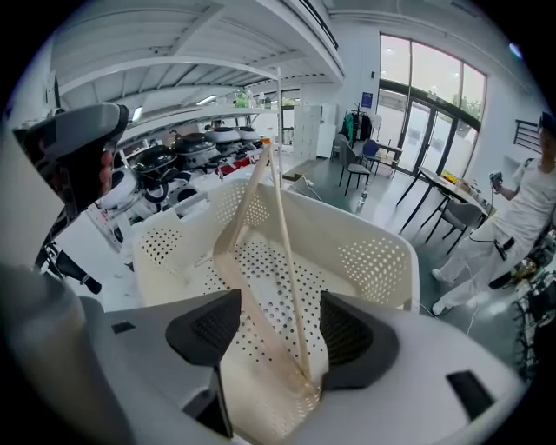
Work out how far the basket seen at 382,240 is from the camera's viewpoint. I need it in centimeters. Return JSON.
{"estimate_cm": 16.6}
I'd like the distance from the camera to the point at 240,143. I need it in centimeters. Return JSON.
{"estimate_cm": 109.1}
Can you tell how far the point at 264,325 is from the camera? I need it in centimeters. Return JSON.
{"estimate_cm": 19.1}
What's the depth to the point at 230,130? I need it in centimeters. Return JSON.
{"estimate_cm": 101.0}
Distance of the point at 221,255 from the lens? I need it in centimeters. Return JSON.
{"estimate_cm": 29.6}
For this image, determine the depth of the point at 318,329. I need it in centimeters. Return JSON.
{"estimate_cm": 18.3}
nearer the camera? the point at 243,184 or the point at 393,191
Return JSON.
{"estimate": "point at 243,184"}
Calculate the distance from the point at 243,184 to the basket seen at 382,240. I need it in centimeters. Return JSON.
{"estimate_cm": 29.3}
